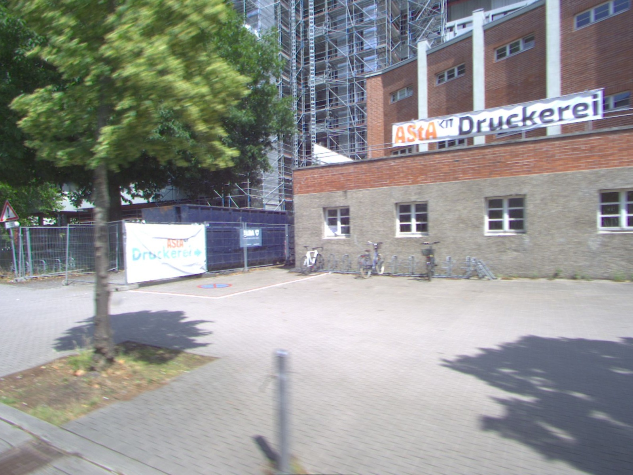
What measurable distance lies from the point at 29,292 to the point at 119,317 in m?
5.79

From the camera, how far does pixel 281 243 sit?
1987 cm

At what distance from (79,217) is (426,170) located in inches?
2254

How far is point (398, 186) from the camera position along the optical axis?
13.8 metres

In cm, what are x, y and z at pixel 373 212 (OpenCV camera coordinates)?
(210, -87, 1434)

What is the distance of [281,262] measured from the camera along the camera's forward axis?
20.6m

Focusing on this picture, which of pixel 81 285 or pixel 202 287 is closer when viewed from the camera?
pixel 202 287

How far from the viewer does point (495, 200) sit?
41.2 feet

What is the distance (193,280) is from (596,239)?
12.5 meters

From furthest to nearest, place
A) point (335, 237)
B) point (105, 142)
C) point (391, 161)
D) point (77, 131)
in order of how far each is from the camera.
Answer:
1. point (335, 237)
2. point (391, 161)
3. point (77, 131)
4. point (105, 142)

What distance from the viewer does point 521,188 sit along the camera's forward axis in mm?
11979

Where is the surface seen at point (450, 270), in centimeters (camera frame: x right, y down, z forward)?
(438, 104, 1278)

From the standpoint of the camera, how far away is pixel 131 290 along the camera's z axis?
11.1 meters

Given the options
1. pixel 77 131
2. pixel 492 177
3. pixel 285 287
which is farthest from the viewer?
pixel 492 177

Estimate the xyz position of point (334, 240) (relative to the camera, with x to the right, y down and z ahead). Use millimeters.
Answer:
(720, 130, 15121)

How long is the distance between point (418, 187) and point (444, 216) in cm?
131

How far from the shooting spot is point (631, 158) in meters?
10.7

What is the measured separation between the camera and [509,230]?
12.4 metres

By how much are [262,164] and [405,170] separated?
14.0 meters

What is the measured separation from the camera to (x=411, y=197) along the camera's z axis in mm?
13627

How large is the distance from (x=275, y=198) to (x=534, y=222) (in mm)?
25748

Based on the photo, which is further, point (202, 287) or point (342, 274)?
point (342, 274)

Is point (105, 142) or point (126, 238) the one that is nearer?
point (105, 142)
